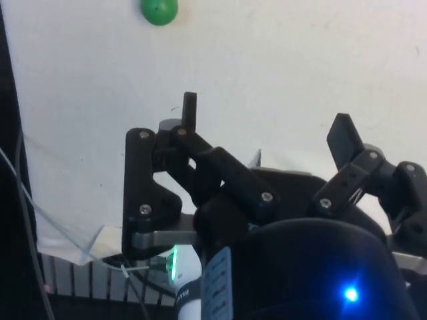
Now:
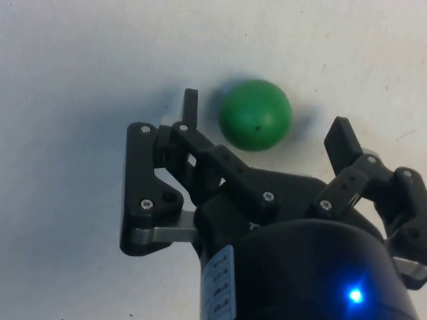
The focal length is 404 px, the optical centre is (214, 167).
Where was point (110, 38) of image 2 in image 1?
out of view
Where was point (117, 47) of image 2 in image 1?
out of view
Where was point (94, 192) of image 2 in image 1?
[88, 64]
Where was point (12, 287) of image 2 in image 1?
[50, 135]
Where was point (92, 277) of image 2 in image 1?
[95, 125]
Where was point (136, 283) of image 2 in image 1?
[121, 129]
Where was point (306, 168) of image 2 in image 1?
[201, 41]
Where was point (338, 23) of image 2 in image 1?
out of view
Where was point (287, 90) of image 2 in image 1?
out of view
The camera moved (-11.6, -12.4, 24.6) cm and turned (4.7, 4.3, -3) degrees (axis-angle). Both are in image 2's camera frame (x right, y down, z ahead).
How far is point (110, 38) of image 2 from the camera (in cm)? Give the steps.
Same point in image 1: out of view, so can't triangulate
Estimated depth ≈ 23.6 cm
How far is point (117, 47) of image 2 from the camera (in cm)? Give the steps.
Same point in image 1: out of view, so can't triangulate
Estimated depth ≈ 23.9 cm
